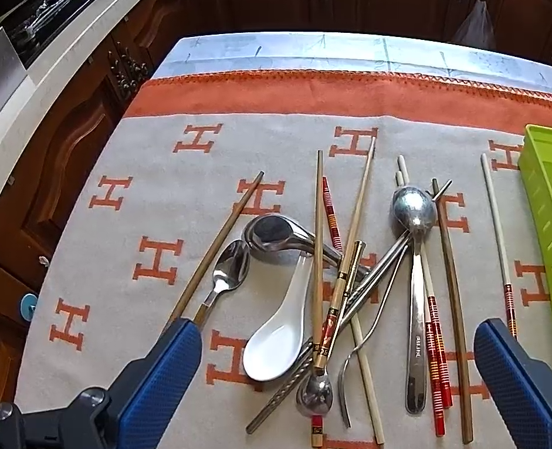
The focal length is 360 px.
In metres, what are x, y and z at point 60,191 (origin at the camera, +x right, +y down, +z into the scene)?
(-0.320, -0.047, 0.461)

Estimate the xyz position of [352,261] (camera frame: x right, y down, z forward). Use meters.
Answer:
(0.060, 0.029, 0.278)

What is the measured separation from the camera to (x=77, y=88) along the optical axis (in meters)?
0.461

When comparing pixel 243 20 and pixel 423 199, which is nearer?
pixel 423 199

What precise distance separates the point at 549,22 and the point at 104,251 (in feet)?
3.748

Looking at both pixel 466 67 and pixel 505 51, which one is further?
pixel 505 51

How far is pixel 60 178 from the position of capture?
0.462 m

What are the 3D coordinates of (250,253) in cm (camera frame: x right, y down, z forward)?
(-2.2, 2.5, 31.1)

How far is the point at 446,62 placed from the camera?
0.432 metres

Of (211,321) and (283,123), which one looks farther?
(283,123)

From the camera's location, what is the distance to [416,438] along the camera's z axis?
21.2cm

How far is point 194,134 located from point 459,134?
29.9 cm

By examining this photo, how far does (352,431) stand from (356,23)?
36.60 inches

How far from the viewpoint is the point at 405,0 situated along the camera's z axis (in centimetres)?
75.3

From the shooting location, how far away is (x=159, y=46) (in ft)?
2.268

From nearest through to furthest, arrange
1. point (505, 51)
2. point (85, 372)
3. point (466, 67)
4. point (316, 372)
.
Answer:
1. point (316, 372)
2. point (85, 372)
3. point (466, 67)
4. point (505, 51)

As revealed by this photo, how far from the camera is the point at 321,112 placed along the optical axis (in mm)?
391

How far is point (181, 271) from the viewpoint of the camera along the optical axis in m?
0.311

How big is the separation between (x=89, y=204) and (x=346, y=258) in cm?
28.6

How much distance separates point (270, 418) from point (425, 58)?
1.573 feet

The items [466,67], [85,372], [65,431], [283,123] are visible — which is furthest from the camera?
[466,67]

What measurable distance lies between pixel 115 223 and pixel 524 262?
15.69 inches

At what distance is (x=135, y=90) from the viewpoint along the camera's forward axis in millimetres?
604
